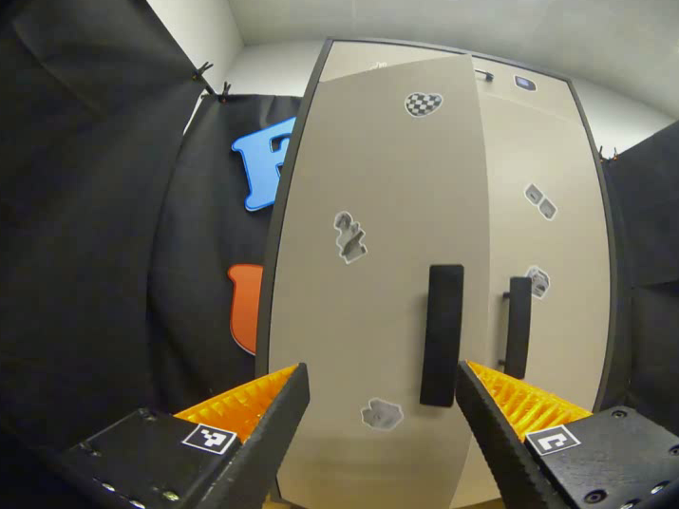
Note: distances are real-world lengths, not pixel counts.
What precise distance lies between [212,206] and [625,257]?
5.240 feet

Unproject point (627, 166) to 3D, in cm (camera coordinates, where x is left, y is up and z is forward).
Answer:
(-124.3, 42.4, 82.6)

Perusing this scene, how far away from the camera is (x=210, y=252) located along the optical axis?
94.8 centimetres

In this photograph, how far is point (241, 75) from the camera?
1705mm

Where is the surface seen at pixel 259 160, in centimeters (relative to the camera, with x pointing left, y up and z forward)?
(30.7, 38.3, 105.4)

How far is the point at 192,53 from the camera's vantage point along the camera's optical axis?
4.108 ft

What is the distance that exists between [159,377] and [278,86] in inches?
74.44

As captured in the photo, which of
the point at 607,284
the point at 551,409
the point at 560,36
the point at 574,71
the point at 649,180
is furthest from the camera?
the point at 574,71

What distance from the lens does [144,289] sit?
0.782m

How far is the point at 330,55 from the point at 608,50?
95.82 inches

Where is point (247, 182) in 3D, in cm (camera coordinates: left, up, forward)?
(34.1, 28.5, 104.0)

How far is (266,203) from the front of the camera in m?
1.037

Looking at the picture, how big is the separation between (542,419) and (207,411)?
0.123 m

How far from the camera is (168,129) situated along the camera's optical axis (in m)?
0.841

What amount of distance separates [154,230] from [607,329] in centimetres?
114.1

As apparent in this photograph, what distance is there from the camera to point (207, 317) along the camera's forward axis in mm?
895

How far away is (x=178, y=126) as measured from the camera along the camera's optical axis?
0.895 m

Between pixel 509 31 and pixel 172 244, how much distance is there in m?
2.418

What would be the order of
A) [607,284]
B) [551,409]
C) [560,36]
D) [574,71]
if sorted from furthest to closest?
[574,71] → [560,36] → [607,284] → [551,409]

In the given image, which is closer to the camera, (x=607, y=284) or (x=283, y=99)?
(x=607, y=284)

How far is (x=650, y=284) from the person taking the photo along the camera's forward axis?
0.676m

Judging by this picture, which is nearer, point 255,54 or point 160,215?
point 160,215

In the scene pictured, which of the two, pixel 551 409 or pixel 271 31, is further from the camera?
pixel 271 31
